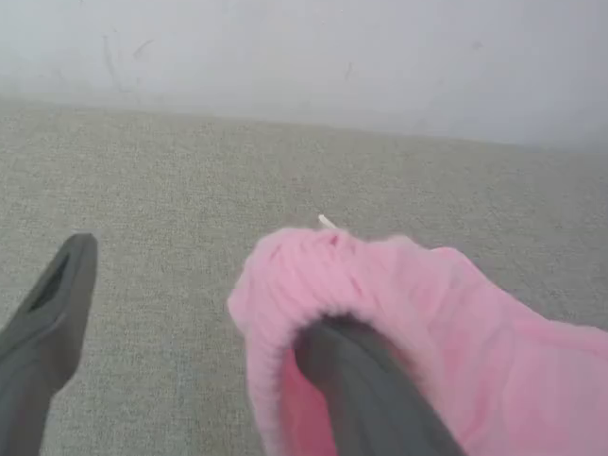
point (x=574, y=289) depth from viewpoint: 14.0 in
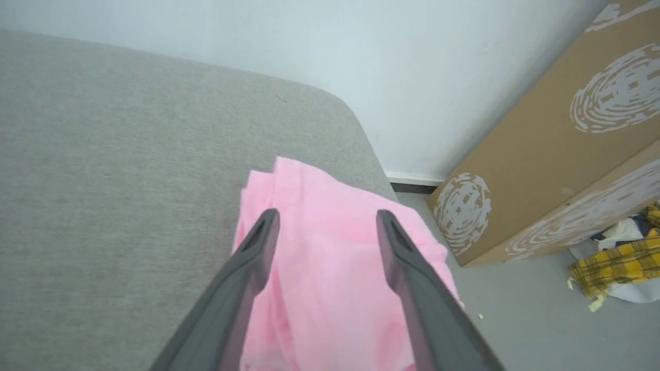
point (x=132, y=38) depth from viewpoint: 16.0 in
